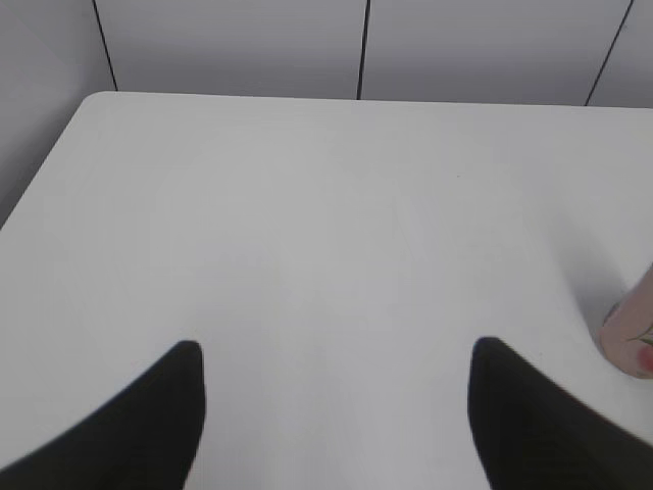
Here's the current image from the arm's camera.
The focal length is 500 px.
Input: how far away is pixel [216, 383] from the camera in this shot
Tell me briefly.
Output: 40.0 centimeters, roughly.
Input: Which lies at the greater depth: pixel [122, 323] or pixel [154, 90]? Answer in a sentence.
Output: The farther one is pixel [154, 90].
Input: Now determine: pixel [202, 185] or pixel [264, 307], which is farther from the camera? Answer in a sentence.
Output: Pixel [202, 185] sits farther back.
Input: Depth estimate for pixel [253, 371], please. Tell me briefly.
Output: 41.0 centimeters or so.
